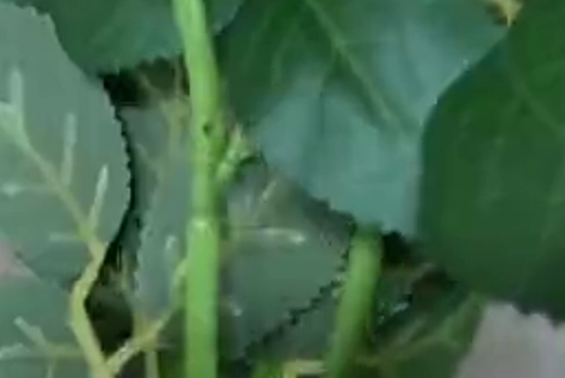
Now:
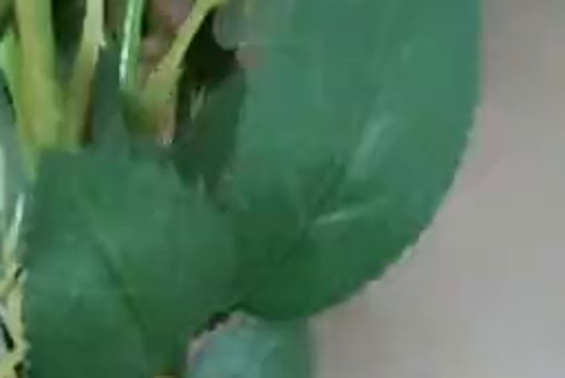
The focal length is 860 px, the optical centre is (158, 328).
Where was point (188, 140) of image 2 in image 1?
moved
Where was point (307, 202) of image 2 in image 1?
moved
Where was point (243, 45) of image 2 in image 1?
moved
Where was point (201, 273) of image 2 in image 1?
moved
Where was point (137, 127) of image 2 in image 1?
moved
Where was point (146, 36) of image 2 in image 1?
moved
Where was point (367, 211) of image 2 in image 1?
moved
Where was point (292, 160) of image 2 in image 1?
moved
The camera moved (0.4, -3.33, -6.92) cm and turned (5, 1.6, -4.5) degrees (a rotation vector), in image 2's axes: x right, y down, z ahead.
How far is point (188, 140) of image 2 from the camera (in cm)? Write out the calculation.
In image 1: it moved, so can't triangulate
Estimated depth ~ 10.9 cm
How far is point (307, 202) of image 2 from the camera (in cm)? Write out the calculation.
In image 1: it moved, so can't triangulate
Estimated depth ~ 10.2 cm
